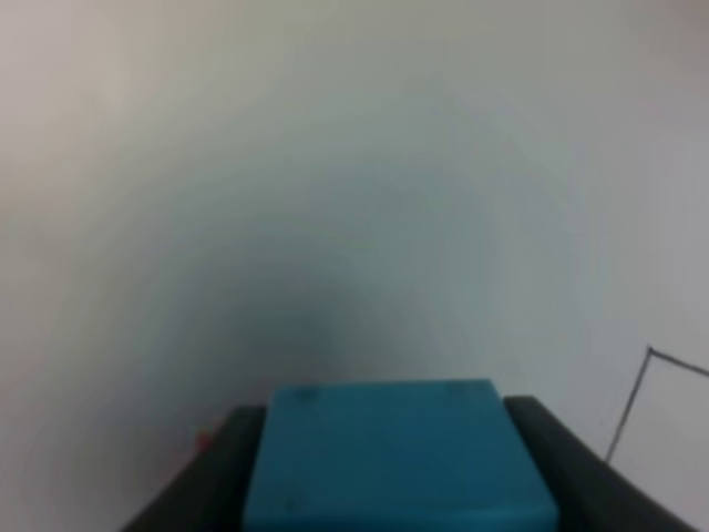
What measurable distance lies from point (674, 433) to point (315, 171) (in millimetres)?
231

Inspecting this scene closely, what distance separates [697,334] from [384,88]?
20.5cm

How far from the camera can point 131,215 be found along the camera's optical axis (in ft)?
0.78

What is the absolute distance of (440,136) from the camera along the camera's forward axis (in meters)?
0.28

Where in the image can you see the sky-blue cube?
(399, 459)

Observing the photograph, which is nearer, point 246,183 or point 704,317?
point 246,183

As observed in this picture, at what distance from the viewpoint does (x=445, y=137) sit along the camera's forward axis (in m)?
0.28

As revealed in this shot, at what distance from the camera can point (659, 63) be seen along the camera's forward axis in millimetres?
310

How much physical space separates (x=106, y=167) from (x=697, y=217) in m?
0.27

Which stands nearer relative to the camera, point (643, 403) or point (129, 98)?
point (129, 98)

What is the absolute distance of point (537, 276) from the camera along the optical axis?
304 millimetres

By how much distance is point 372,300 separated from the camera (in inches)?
10.92

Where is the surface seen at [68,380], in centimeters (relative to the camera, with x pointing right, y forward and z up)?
(-10.0, 23.8, -3.9)

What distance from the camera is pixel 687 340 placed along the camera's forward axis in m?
0.34

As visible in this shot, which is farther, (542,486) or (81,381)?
(81,381)

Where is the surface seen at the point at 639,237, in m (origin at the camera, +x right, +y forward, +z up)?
(0.137, 0.320, 0.016)

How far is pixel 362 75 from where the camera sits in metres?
0.26

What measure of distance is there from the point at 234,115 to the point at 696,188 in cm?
22.6
